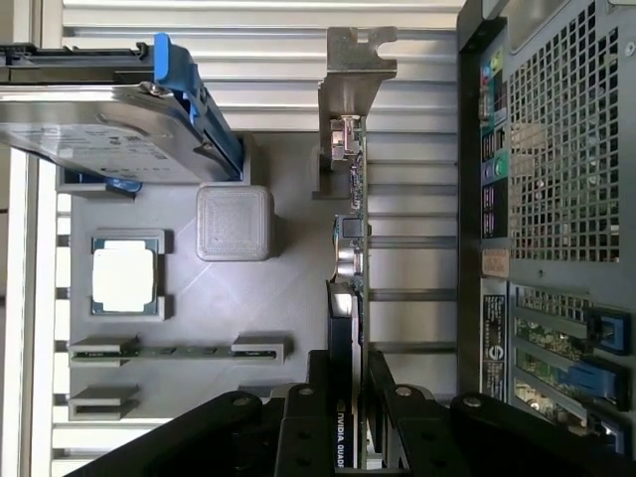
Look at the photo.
camera-to-surface at (245,69) distance: 12 in
depth of the surface at (129,228): 11 in
camera-to-surface at (619,101) distance: 6 in
line length the surface at (245,69) to the surface at (367,403): 10 in
the surface at (152,270) camera distance: 11 in
farther item, the surface at (367,403) vs the surface at (412,401): the surface at (367,403)
the surface at (101,125) depth value: 7 in
est. distance the surface at (152,270) to the surface at (101,125): 5 in
